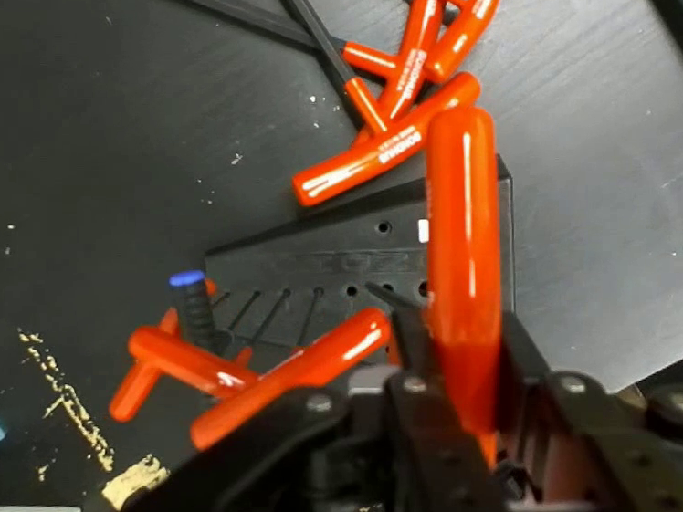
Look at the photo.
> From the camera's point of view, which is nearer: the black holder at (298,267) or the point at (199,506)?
the point at (199,506)
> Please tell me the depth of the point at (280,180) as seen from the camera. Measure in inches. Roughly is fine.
The depth is 17 inches.
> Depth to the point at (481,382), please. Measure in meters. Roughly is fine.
I'd estimate 0.15 meters.
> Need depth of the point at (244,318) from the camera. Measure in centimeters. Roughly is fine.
I'd say 43 centimeters.
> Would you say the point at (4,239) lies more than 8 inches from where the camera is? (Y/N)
Y
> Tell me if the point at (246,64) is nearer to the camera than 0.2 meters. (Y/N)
N
